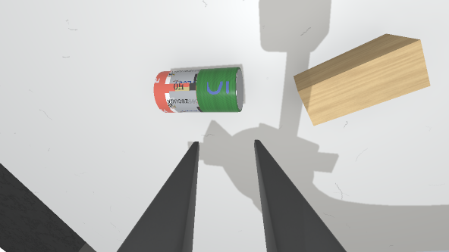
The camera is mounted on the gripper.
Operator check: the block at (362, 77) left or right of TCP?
right
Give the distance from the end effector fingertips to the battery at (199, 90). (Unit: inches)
1.7
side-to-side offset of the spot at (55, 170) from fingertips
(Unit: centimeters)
left: 23.4
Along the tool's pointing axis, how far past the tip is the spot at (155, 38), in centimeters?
6.7
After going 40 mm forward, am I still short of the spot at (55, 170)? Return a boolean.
true
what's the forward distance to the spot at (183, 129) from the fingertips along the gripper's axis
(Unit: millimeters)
40
